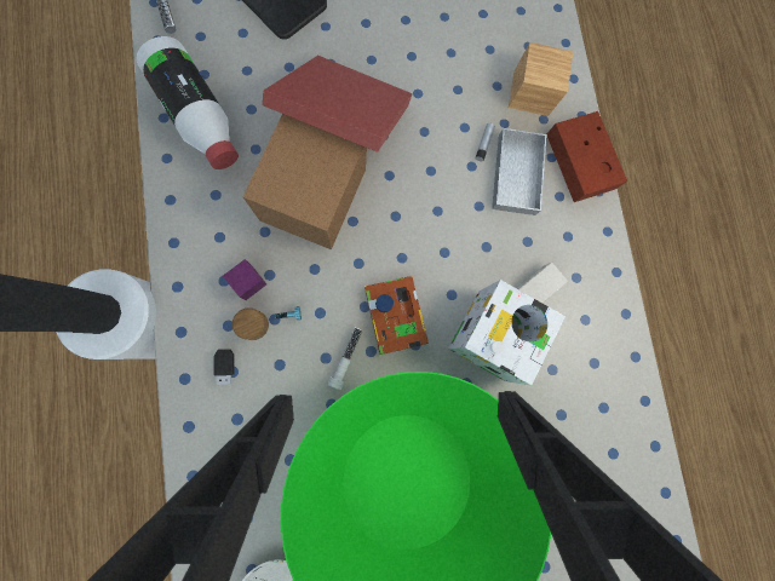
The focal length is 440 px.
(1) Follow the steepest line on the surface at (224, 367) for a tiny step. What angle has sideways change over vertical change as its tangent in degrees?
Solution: 89°
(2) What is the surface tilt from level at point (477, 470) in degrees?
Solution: 57°
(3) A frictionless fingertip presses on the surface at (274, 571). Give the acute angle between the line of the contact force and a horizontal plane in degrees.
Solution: 90°
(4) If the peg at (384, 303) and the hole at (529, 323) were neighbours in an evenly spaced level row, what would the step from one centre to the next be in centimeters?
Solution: 13.3 centimeters
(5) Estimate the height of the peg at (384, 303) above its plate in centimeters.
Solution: 0.8 centimeters
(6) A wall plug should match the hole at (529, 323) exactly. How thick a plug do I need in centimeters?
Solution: 3.5 centimeters
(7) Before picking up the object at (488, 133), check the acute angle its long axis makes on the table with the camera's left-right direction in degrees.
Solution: 71°
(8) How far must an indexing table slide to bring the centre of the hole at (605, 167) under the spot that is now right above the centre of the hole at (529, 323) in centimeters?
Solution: 21.1 centimeters
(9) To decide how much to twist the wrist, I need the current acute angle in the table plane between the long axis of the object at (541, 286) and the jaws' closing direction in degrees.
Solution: 38°
